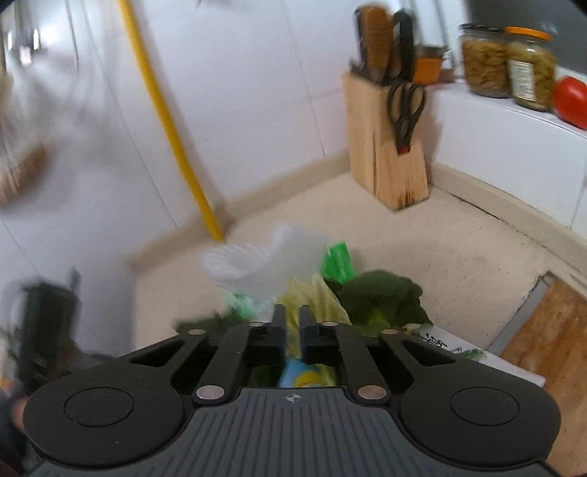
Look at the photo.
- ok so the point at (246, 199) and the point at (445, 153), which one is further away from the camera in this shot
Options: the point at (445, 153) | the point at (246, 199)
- the point at (246, 199)
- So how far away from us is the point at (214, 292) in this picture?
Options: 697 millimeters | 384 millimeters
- 384 millimeters
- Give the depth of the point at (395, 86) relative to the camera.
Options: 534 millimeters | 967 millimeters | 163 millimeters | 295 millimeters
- 295 millimeters
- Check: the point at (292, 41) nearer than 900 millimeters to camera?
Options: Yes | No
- Yes
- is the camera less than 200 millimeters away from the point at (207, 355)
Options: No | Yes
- Yes
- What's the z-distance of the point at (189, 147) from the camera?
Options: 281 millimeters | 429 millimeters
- 429 millimeters
